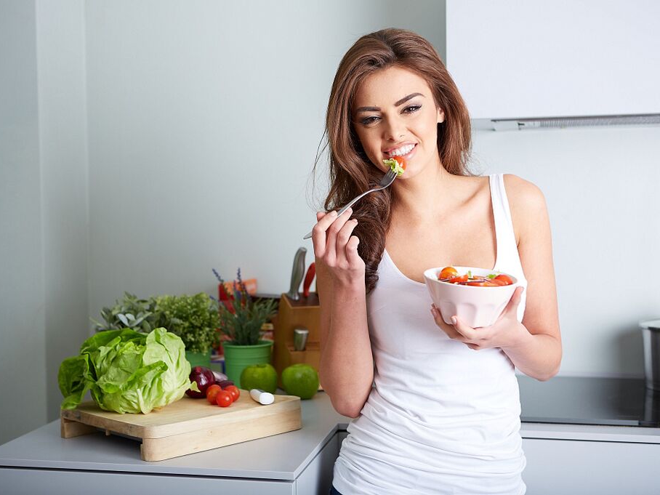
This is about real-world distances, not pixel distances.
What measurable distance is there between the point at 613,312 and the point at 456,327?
1.14 meters

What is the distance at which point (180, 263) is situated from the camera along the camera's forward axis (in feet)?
7.72

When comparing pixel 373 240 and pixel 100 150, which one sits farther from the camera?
pixel 100 150

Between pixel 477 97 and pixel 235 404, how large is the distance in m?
0.92

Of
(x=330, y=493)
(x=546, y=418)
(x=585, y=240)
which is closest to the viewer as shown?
(x=330, y=493)

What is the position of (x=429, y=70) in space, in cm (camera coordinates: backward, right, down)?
(-132, 18, -33)

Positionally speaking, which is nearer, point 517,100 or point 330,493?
point 330,493

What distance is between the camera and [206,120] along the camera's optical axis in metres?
2.31

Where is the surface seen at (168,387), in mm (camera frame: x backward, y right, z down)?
(-1477, -336, 290)

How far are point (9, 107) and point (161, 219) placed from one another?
58 centimetres

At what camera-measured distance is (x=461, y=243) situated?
1340 millimetres

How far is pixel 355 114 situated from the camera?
133 cm

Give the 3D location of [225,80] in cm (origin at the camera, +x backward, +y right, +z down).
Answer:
(-229, -34, -54)

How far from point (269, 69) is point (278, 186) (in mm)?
370

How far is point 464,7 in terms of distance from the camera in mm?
1732

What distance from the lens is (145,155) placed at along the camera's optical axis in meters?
2.36

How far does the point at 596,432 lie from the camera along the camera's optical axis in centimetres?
153

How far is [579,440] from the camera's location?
5.04 feet

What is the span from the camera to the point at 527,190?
4.36 ft

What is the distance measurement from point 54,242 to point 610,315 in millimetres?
1700

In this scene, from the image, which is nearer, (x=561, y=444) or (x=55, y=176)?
(x=561, y=444)

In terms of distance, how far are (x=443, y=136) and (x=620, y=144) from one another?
84 cm

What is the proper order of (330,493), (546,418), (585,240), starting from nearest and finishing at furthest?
(330,493) → (546,418) → (585,240)
